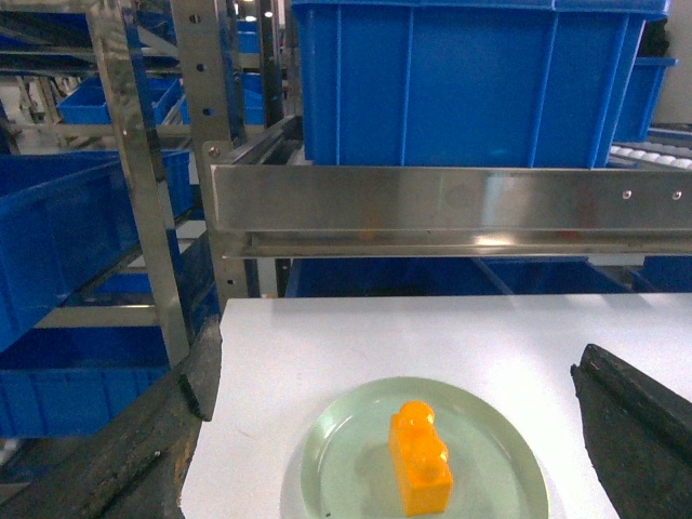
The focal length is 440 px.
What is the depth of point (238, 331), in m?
0.496
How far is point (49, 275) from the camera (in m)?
0.598
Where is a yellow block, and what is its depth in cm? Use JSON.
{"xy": [421, 460], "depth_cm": 29.9}
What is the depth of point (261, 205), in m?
0.450
